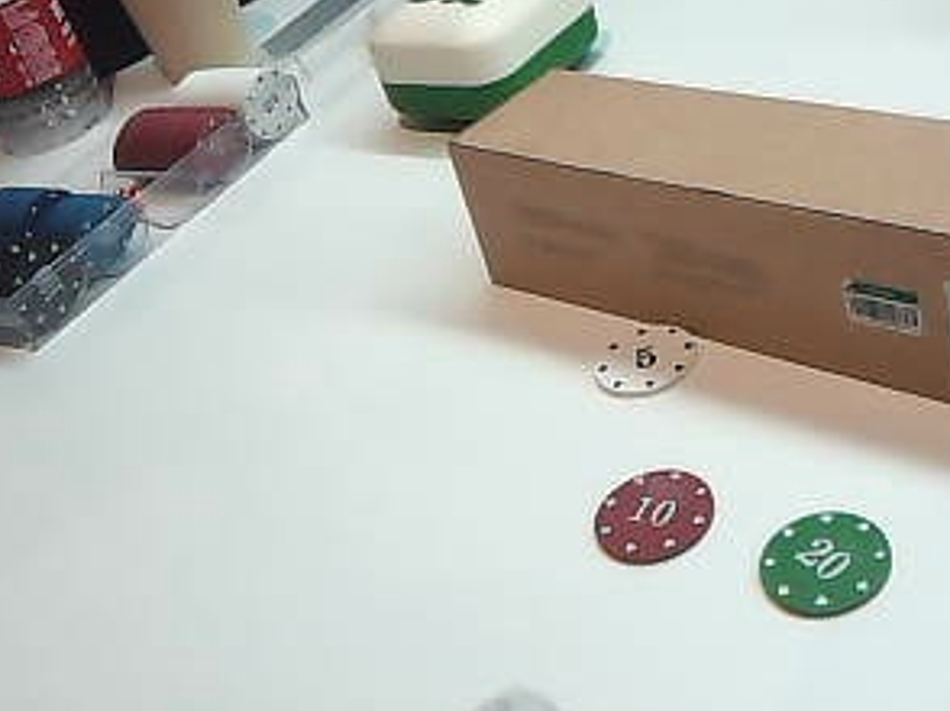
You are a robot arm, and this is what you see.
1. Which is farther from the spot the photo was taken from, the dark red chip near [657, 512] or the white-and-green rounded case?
The white-and-green rounded case.
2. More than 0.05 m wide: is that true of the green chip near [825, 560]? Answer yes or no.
No.
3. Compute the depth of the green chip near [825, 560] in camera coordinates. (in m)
Approximately 0.428 m.
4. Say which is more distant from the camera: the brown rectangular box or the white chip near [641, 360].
The white chip.
